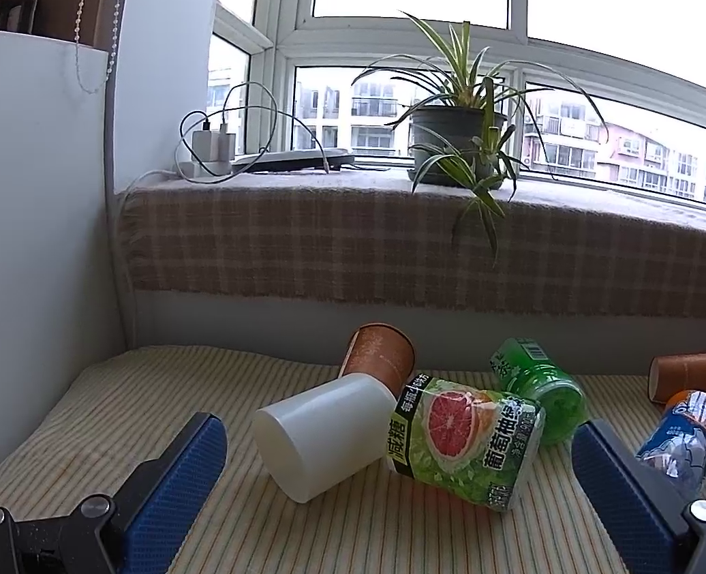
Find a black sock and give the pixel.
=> No black sock in this image.
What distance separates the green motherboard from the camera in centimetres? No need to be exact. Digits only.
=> No green motherboard in view.
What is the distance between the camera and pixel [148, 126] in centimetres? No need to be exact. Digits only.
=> 54
